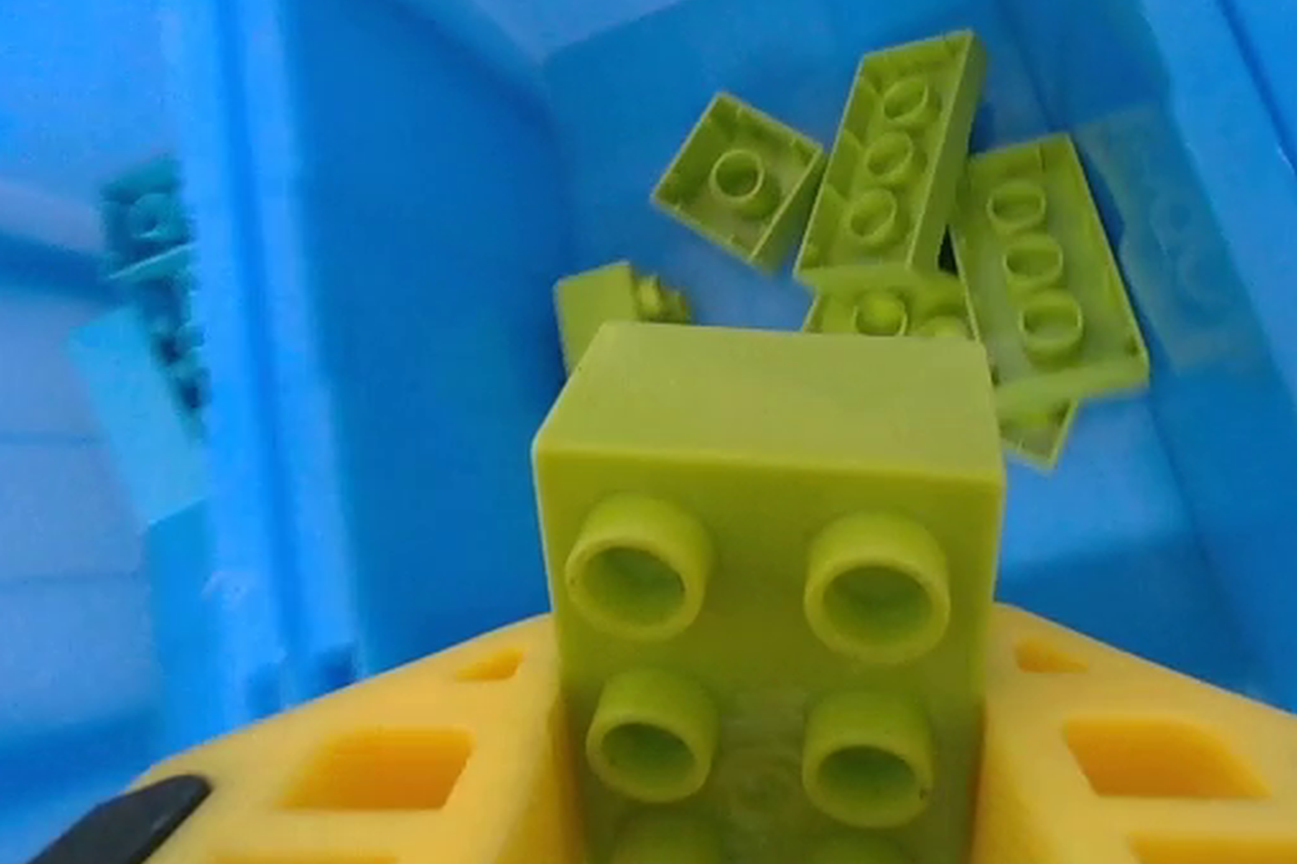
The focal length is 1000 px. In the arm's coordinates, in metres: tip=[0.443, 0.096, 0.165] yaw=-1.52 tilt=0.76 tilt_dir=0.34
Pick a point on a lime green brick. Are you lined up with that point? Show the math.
Lime green brick: pixel (775, 592)
Spot straight below the gripper: (766, 666)
Error right in the image ≈ 0.007 m
Error up in the image ≈ 0.008 m
Image right, in the arm's axes = (cos(yaw), sin(yaw)) = (cos(-1.52), sin(-1.52)) = (0.051, -0.999)
Image up, in the arm's axes = (-sin(yaw), cos(yaw)) = (0.999, 0.051)
Move = error right × image right + error up × image up = 0.007 × (0.051, -0.999) + 0.008 × (0.999, 0.051) = (0.008, -0.007) m
Goal = tip + move = (0.443, 0.096) + (0.008, -0.007) = (0.451, 0.089) m
Length of the move = √(0.008² + (-0.007)²) = 0.011 m
Lined up (within 0.02 m)? 0.011 < 0.02, so yes
